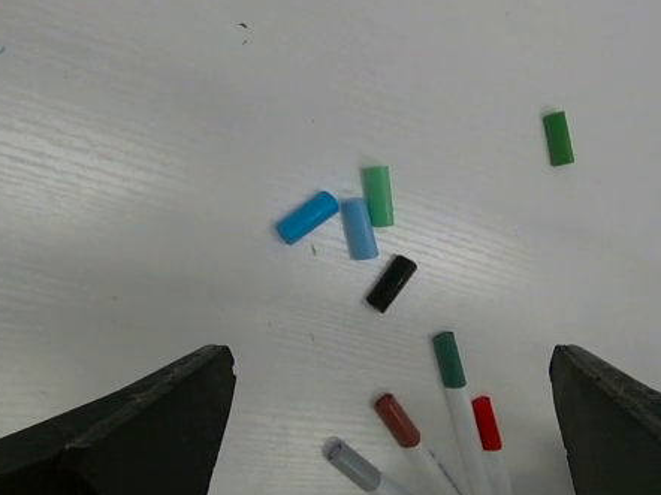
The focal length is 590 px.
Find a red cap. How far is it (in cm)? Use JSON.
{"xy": [485, 414], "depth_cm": 33.7}
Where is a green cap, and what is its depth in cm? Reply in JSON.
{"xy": [444, 343], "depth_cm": 31.8}
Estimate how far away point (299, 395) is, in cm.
29.2
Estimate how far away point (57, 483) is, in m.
0.08
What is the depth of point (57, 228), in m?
0.24
